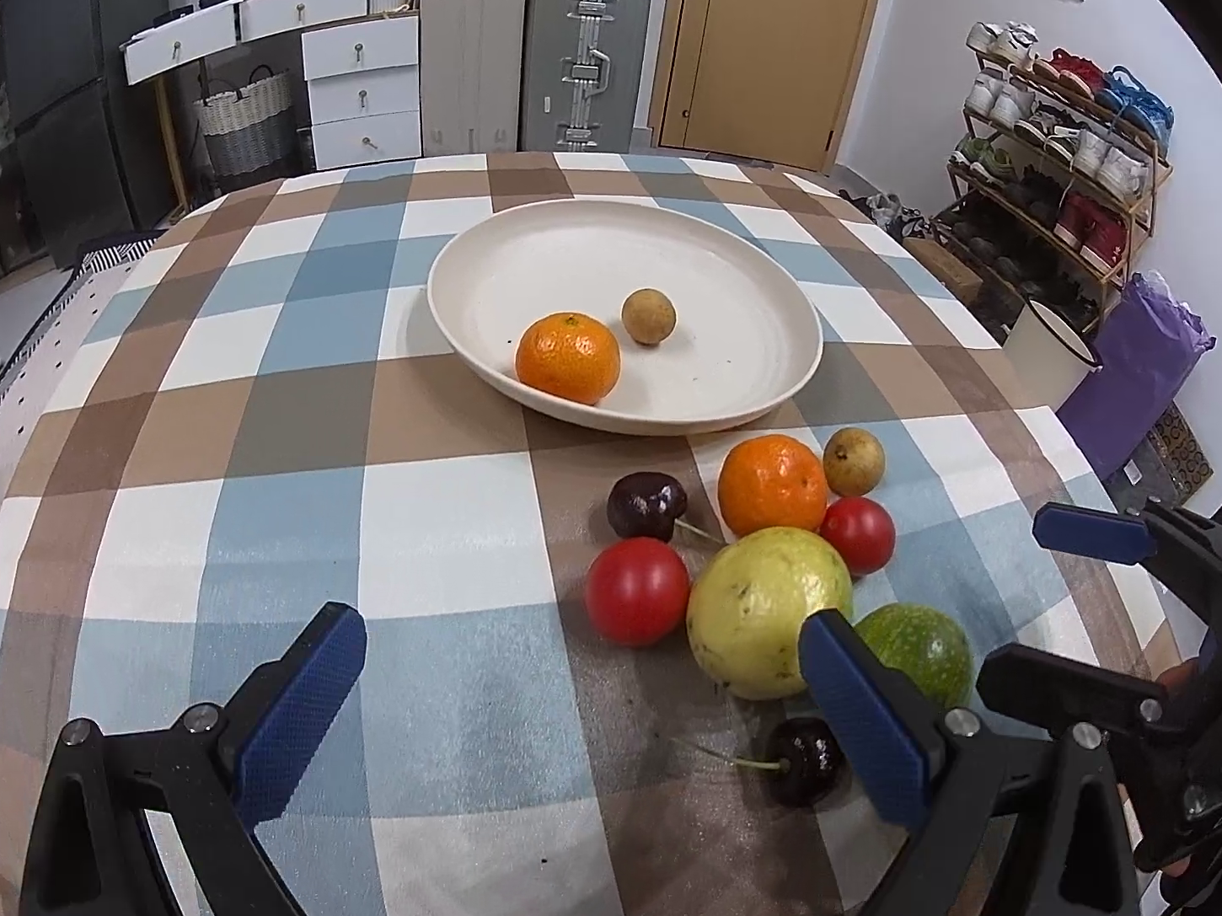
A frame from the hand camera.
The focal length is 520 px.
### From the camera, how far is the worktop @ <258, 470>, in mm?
212 mm

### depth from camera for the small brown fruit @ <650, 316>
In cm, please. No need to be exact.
27 cm

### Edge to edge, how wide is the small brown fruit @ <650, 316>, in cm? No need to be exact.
3 cm

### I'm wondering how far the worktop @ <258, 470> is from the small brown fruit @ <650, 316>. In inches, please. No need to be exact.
8 in

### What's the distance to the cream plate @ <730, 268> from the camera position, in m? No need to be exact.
0.34 m

